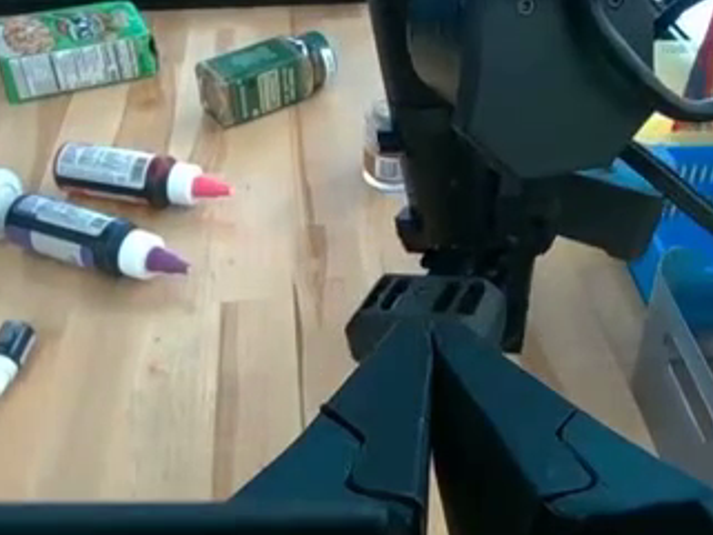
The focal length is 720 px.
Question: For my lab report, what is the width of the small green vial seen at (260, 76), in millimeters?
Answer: 52 millimeters

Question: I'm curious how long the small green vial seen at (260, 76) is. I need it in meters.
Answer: 0.11 meters

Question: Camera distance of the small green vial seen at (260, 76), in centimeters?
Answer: 56 centimeters

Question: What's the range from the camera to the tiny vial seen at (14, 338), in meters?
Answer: 0.38 meters

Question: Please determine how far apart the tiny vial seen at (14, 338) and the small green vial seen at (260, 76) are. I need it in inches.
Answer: 11 inches

